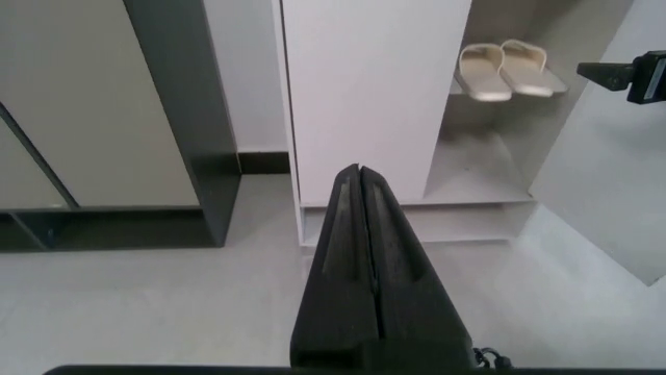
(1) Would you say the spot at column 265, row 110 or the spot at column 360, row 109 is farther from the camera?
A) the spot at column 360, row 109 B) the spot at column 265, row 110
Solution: B) the spot at column 265, row 110
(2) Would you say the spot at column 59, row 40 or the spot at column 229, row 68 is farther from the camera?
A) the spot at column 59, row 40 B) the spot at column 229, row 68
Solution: B) the spot at column 229, row 68
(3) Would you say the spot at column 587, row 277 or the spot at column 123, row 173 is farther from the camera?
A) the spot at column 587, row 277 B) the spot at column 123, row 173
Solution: A) the spot at column 587, row 277
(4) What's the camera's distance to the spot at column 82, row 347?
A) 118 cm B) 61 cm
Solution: B) 61 cm
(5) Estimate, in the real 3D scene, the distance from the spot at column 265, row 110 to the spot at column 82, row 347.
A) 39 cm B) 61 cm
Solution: B) 61 cm
